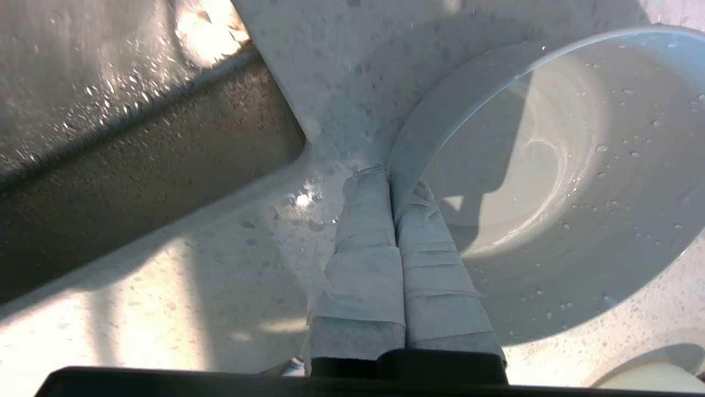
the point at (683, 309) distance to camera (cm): 25.2
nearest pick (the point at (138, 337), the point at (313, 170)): point at (313, 170)
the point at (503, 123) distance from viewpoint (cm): 17.2
